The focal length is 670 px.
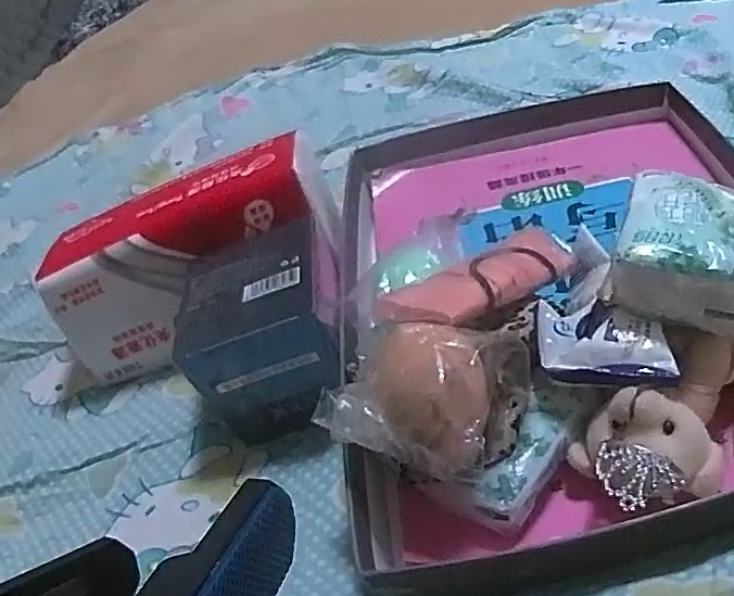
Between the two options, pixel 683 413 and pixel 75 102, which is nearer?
pixel 683 413

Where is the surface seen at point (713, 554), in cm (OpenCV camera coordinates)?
(11.8, 9.3, 20.2)

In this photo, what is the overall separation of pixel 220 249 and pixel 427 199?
0.14 metres

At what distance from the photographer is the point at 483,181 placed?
0.42 m

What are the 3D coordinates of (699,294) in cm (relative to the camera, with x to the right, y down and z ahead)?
(11.6, -0.1, 21.5)

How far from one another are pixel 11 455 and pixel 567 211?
37.8cm

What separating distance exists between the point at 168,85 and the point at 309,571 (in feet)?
2.34

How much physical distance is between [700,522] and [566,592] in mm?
54

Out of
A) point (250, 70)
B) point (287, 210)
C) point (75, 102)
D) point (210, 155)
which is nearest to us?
point (287, 210)

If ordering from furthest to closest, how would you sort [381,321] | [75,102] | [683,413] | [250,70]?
1. [75,102]
2. [250,70]
3. [381,321]
4. [683,413]

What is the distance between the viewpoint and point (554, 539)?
9.05 inches

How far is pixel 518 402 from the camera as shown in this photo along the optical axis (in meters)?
0.25

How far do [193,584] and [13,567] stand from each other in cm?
30.2

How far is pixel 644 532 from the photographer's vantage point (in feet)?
0.67

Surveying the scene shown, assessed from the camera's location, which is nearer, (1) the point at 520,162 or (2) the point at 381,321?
(2) the point at 381,321

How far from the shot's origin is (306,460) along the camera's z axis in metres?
0.32

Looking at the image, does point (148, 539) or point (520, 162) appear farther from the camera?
point (520, 162)

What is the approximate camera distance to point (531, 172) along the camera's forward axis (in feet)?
1.37

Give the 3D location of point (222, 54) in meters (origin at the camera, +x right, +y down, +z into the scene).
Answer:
(-0.205, -0.316, 0.842)

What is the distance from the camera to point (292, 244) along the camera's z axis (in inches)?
12.92

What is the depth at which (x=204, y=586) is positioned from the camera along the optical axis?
9.0 centimetres

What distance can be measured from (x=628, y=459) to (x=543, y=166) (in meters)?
0.25

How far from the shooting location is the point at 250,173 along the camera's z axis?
360 mm
